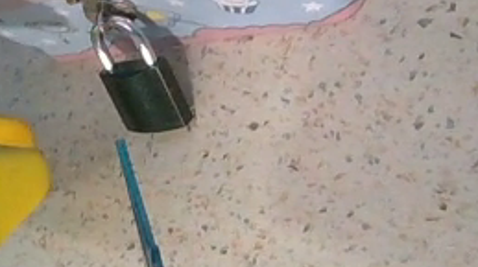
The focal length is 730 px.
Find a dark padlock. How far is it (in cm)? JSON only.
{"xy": [141, 83], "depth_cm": 27.2}
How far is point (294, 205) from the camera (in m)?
0.247
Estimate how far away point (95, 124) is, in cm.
32.4
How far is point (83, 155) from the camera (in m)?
0.324
